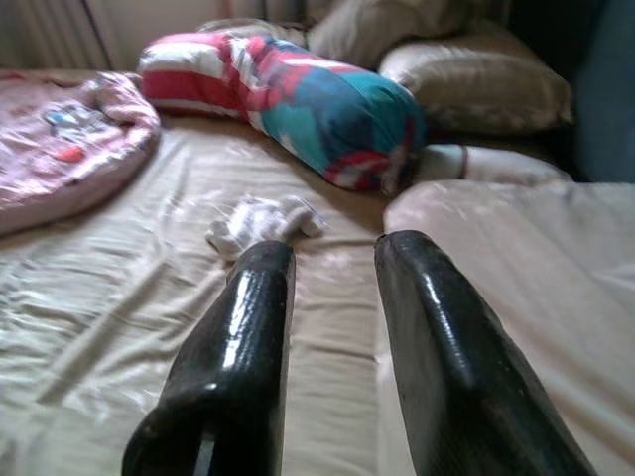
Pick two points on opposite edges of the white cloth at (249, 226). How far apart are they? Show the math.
Physical size ≈ 19.0 cm
Opposite edges: (207, 238), (313, 208)
Size in the image = √((313 - 207)² + (238 - 208)²) = 110 px
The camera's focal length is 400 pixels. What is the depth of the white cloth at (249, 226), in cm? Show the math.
Distance = focal length · physical size / size in the image = 400 · 19.0 / 110 = 69.1 cm
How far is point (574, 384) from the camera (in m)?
0.311
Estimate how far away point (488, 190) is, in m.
0.568
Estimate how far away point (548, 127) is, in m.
0.836
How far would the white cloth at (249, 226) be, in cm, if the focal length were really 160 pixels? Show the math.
Distance = focal length · physical size / size in the image = 160 · 19.0 / 110 = 27.6 cm
